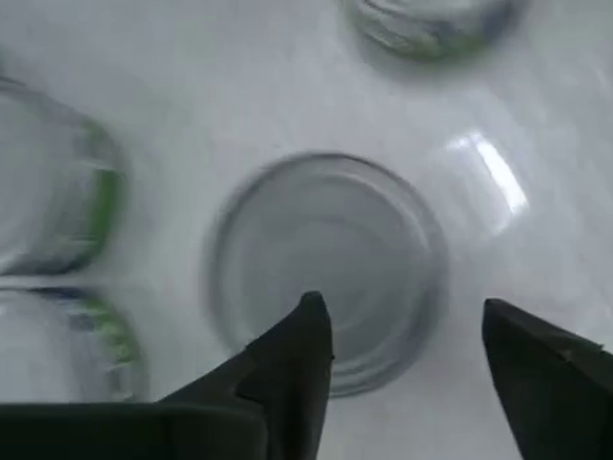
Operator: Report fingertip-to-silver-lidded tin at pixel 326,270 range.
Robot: 5.0 cm
